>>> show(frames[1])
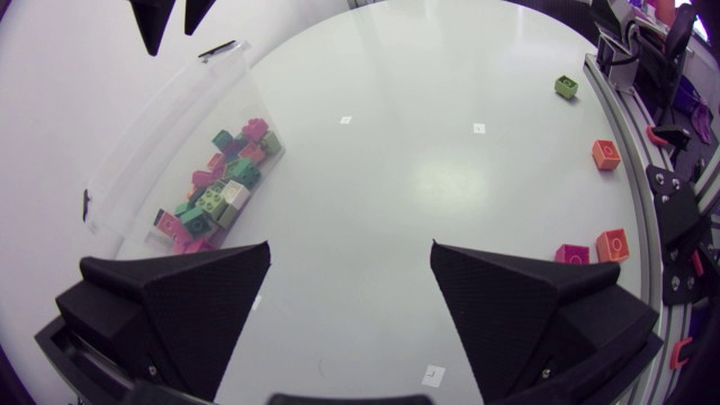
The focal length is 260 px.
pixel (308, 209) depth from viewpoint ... 30.1 cm
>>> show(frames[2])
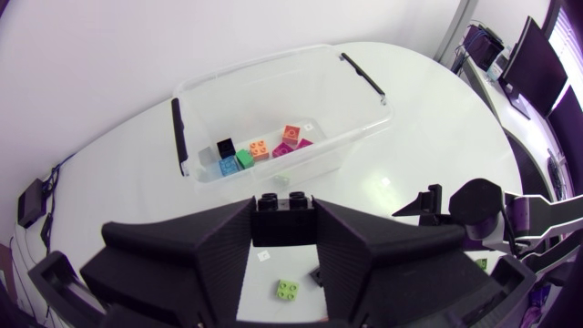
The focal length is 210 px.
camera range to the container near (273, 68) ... 32.8 cm
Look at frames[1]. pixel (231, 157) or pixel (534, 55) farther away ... Pixel (534, 55)
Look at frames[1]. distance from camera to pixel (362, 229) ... 26.4 cm
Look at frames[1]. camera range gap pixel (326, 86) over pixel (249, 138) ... 15.3 cm
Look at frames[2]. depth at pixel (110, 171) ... 38.4 cm
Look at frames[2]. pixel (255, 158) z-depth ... 39.5 cm
